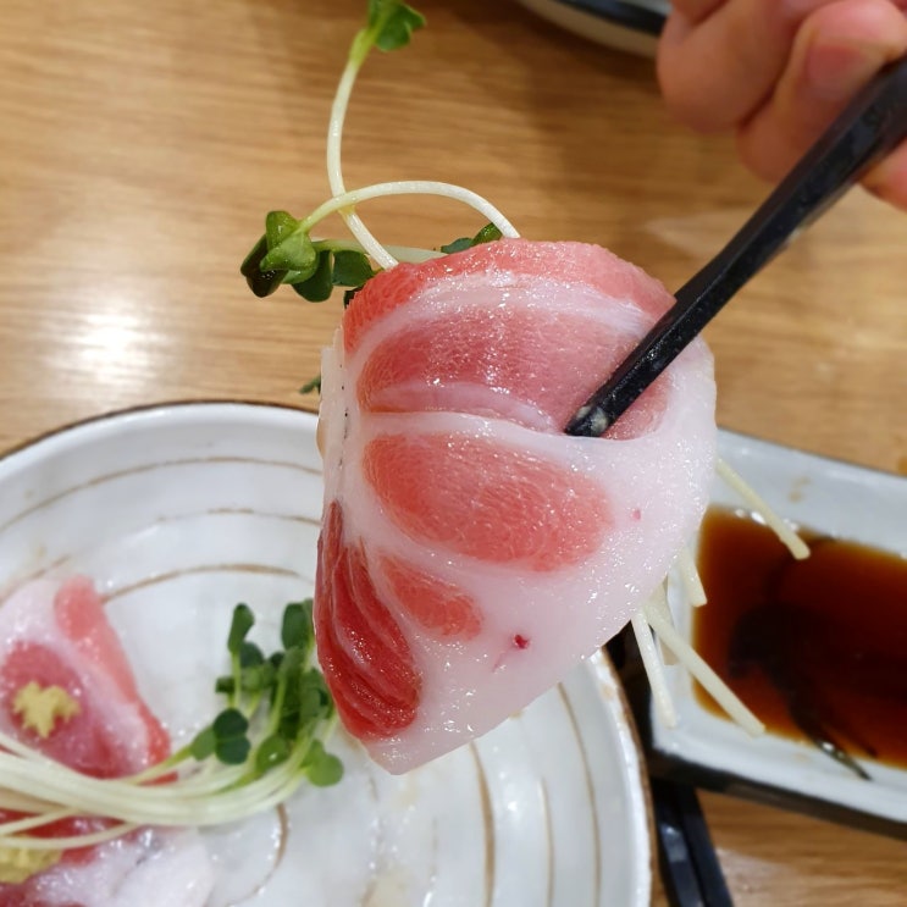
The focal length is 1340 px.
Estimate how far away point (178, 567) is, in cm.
21.9
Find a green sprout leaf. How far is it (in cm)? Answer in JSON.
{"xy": [256, 274], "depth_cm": 15.8}
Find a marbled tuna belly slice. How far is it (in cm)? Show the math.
Position in the image: (492, 486)
Opposite edges: (397, 768), (573, 244)
Size in the image = √((573 − 397)² + (768 − 244)²) = 553 px
Actual size ≈ 6.2 cm
Depth = focal length × actual size / size in the image = 1340 × 6.2 / 553 = 15.0 cm
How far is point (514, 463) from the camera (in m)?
0.147
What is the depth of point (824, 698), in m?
0.236
